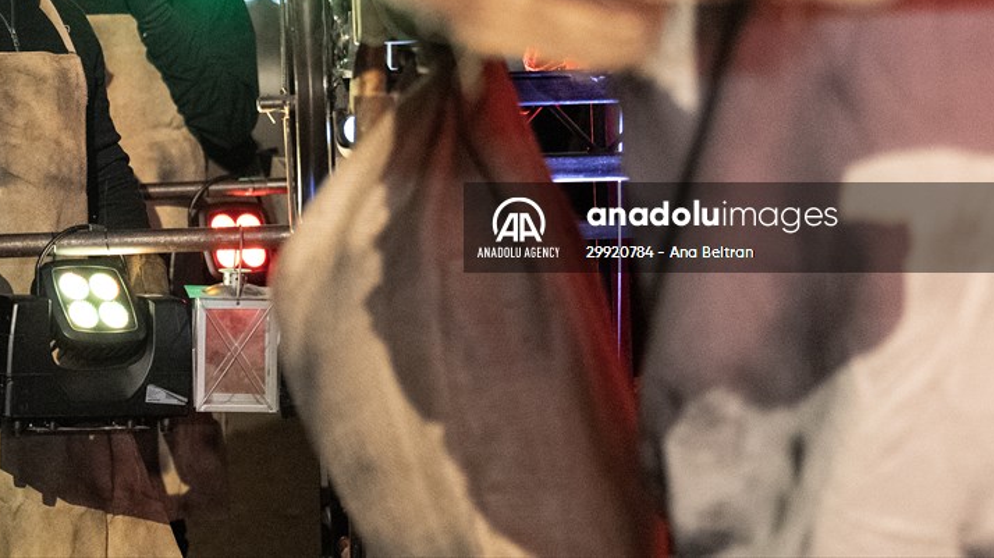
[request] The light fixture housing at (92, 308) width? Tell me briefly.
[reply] 0.15 m wide.
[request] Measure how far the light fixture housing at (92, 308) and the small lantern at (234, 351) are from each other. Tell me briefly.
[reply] Roughly 0.18 m in a straight line.
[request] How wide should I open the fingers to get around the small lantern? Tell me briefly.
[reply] roughly 0.10 m
